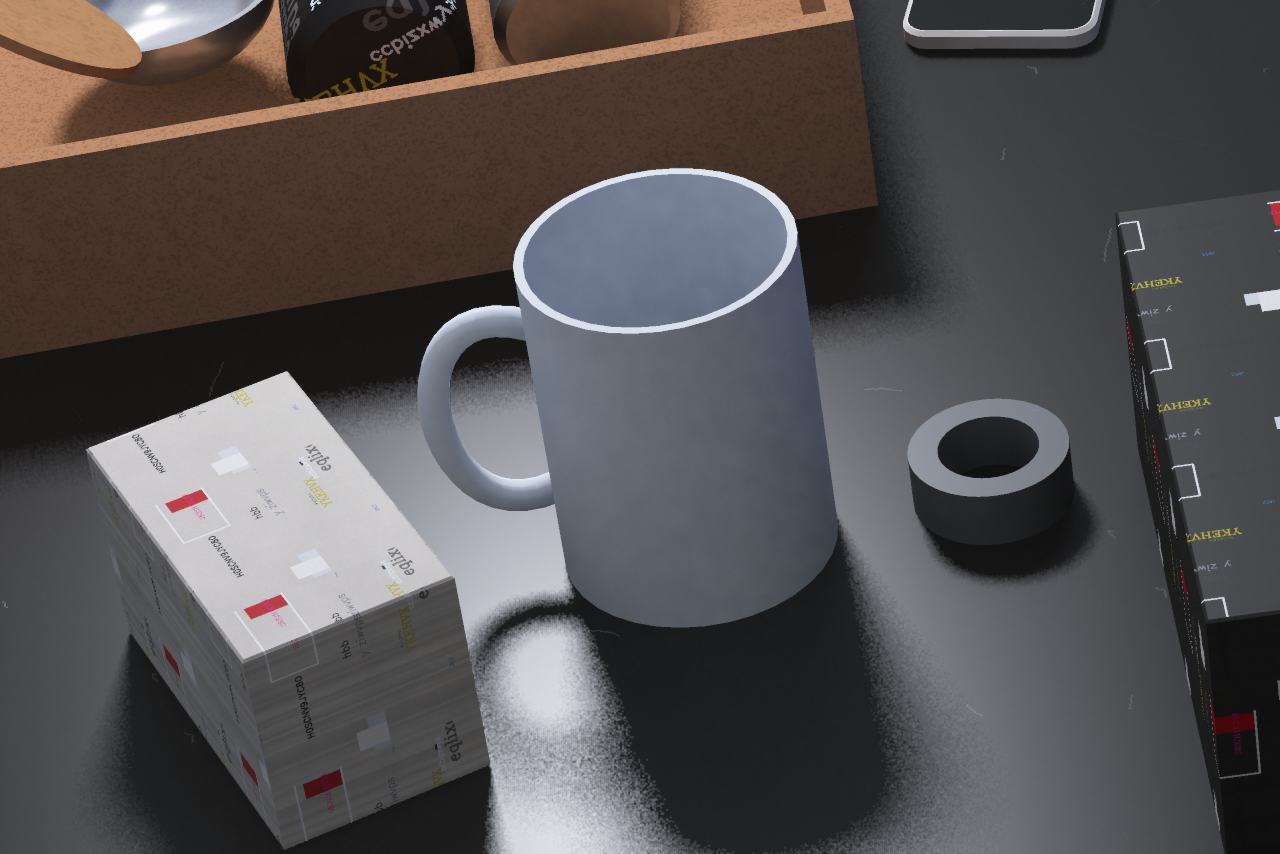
Out of the mug @ 663,412 and the bowl @ 185,34, which one is the farther away? the bowl
Depth to the box @ 290,608, please. 1.60 m
From the camera, how far is the point at 163,141? 1.81 m
Tell me how far into the scene the point at 152,552 sits, measured from the camera. 1.65 m
Please tell me the depth of the point at 1255,314 as seen from the camera. 1.62 m
Which one is farther, camera-wise: the point at 926,8 or the point at 1247,753? the point at 926,8
Tell me how far into the scene the point at 884,177 sits, measured from the camera. 1.87 m
Quick sanity check: the point at 944,198 more than 0.9 m out from the camera? (Y/N) Y
